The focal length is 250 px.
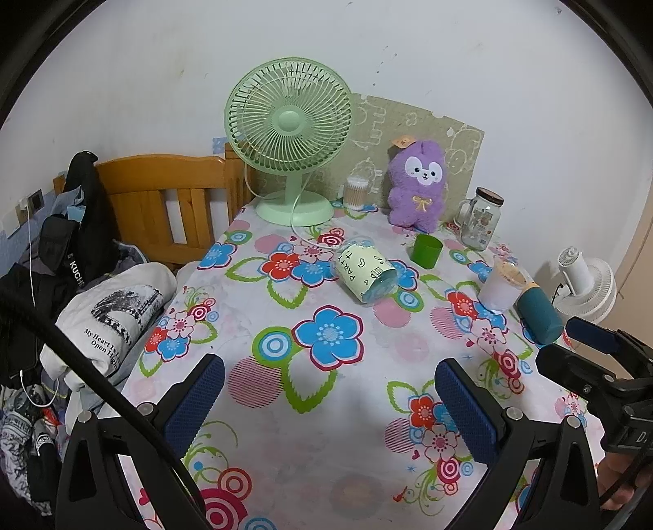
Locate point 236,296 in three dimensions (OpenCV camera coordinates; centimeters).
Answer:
(-12.6, 1.6, 32.6)

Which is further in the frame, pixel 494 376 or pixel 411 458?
pixel 494 376

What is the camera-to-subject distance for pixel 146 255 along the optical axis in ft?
2.347

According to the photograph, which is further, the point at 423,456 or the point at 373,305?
the point at 373,305

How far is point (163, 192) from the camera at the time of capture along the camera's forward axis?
0.596m

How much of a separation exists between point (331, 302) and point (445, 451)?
23.6cm

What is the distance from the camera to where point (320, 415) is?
0.218 metres

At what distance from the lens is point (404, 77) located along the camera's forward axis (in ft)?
1.349

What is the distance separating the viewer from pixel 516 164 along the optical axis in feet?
1.644

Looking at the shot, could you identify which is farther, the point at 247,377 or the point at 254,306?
the point at 254,306

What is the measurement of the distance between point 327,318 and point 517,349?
0.981 feet

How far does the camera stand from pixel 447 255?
48.3 cm

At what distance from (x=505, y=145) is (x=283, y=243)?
0.635 m

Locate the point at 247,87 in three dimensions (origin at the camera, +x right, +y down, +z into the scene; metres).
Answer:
(-0.129, -0.311, 0.291)

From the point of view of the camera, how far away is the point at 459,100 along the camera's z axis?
42.5 centimetres

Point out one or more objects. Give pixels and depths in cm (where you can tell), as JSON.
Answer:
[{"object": "small green cup", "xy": [425, 251], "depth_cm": 41.1}, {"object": "purple plush toy", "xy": [418, 183], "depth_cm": 49.5}, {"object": "green fan", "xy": [287, 122], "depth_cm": 32.3}, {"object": "cotton-swab jar", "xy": [356, 192], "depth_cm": 56.6}, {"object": "pale yellow label", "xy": [366, 271], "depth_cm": 30.7}, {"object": "glass jar mug", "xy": [481, 219]}]

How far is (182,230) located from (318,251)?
0.523 meters

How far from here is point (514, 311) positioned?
370 mm
